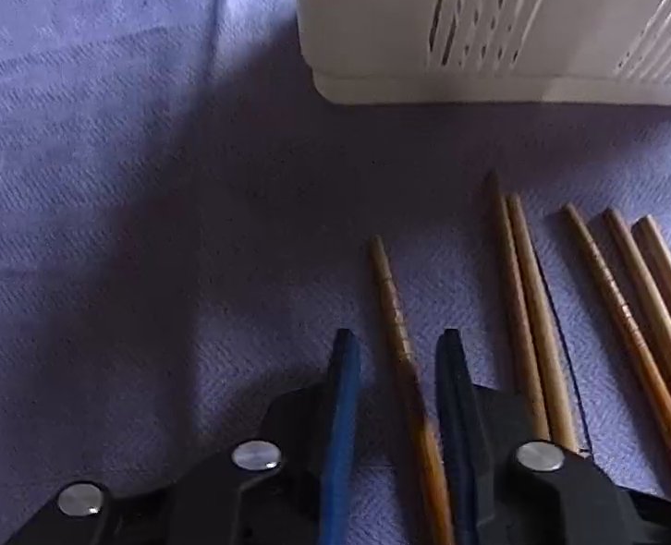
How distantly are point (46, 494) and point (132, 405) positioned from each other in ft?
0.118

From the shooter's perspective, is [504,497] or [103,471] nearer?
[504,497]

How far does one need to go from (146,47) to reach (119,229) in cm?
6.0

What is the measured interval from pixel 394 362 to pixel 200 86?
0.312 feet

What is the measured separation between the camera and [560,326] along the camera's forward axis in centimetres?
13.7

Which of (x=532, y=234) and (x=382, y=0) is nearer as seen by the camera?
(x=382, y=0)

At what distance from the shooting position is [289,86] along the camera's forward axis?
156 mm

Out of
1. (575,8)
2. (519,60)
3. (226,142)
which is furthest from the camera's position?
(226,142)

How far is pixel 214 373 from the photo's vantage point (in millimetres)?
135

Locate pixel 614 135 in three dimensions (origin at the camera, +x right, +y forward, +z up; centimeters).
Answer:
(8.3, 15.2, 4.0)

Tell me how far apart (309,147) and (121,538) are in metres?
0.110

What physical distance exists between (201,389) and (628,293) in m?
0.113

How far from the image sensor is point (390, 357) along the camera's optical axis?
0.135 m

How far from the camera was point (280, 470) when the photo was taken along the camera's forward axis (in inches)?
3.19

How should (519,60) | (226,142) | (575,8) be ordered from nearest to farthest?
(575,8) < (519,60) < (226,142)

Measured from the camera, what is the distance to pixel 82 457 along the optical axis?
5.07 inches

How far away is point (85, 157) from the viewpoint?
152 mm

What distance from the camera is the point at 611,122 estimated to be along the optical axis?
0.153 m

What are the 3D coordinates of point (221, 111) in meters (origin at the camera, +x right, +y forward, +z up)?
(-0.033, 0.154, 0.045)

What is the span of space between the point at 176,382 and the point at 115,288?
0.030m

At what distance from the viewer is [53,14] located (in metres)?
0.168

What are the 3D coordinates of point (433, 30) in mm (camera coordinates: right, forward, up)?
(22, 121, 56)

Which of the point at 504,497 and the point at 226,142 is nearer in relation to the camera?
the point at 504,497
